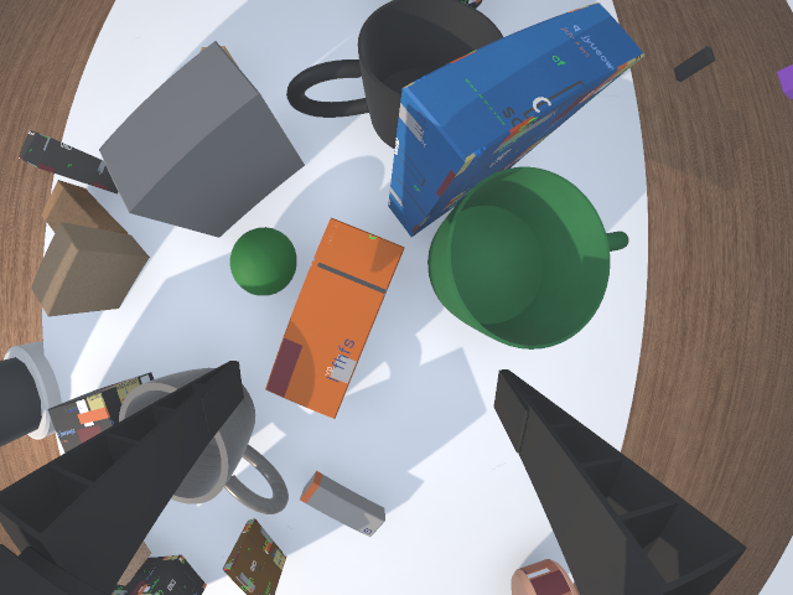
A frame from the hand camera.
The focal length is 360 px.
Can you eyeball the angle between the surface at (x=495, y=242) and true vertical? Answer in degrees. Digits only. 90
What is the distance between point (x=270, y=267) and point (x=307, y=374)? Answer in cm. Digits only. 6.0
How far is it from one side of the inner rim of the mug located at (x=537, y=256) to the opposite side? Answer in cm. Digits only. 8.0
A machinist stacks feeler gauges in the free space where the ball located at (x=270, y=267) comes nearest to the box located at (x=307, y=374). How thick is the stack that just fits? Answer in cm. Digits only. 1.1
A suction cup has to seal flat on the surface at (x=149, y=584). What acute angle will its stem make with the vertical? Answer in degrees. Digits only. 90
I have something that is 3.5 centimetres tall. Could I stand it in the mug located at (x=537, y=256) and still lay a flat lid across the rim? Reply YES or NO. YES
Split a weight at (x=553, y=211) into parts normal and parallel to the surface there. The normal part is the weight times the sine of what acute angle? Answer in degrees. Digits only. 1
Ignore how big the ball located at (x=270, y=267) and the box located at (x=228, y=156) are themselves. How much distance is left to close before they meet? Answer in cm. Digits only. 1.8
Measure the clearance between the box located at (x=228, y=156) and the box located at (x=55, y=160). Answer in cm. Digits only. 6.8
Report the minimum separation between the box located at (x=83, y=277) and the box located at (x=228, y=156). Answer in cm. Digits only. 5.2
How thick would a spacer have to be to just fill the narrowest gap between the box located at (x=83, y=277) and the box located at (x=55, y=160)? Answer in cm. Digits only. 3.8
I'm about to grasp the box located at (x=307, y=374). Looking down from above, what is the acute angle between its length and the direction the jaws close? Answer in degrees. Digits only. 69
